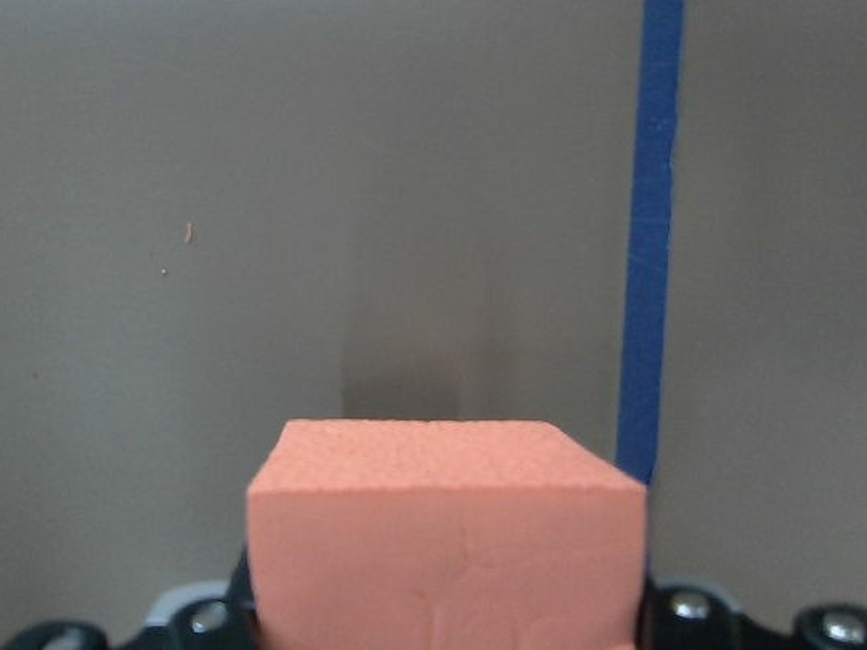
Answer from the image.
Lining my fingers up with the orange block takes a sideways move of 6 mm left.
